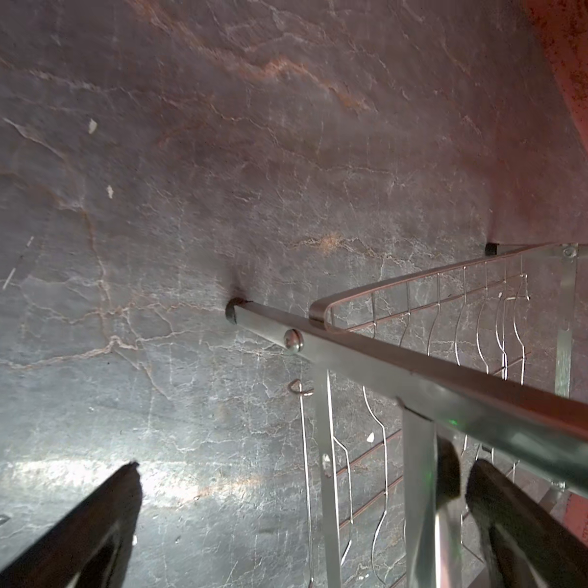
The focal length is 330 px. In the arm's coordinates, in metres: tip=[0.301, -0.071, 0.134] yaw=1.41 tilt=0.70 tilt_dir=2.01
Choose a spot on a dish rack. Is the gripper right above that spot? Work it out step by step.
Dish rack: pixel (433, 364)
Going straight down, the gripper lands at: (185, 364)
Offset right in the picture ~ 0.038 m
Offset up in the picture ~ 0.029 m
Picture right, in the arm's axes = (cos(yaw), sin(yaw)) = (cos(1.41), sin(1.41)) = (0.160, 0.987)
Picture up, in the arm's axes = (-sin(yaw), cos(yaw)) = (-0.987, 0.160)
Move = offset right * picture right + offset up * picture up = 0.038 * (0.160, 0.987) + 0.029 * (-0.987, 0.160) = (-0.023, 0.042) m
Goal = tip + move = (0.301, -0.071) + (-0.023, 0.042) = (0.278, -0.029) m
Length of the move = sqrt((-0.023)**2 + 0.042**2) = 0.048 m
Lined up (within 0.02 m)? 0.048 >= 0.02, so no
